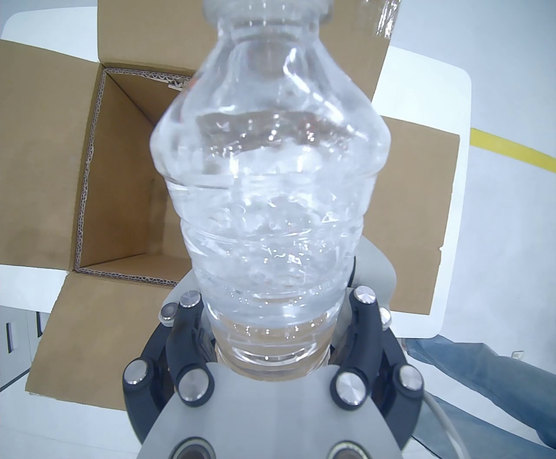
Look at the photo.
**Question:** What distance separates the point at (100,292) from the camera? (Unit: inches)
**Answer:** 8.5 inches.

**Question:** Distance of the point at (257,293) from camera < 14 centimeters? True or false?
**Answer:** True.

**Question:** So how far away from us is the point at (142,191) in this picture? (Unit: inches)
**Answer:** 13.0 inches.

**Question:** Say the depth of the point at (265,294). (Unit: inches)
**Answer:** 3.0 inches.

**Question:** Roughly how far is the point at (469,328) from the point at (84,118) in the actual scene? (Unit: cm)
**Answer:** 170.8 centimeters.

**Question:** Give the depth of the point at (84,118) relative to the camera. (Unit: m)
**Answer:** 0.214 meters.

